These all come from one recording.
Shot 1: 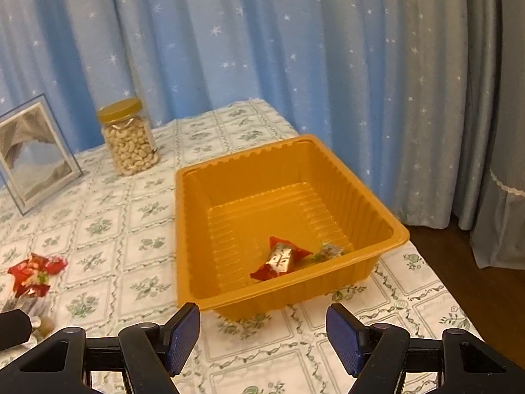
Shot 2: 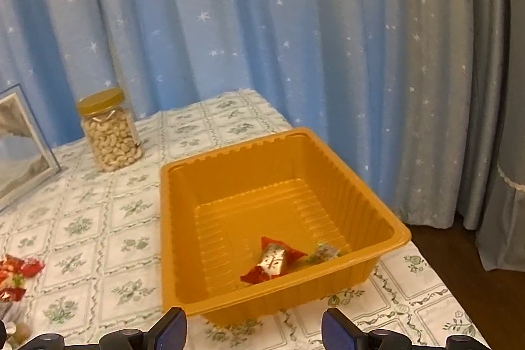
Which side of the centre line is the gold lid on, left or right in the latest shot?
Left.
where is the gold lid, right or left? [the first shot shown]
Left.
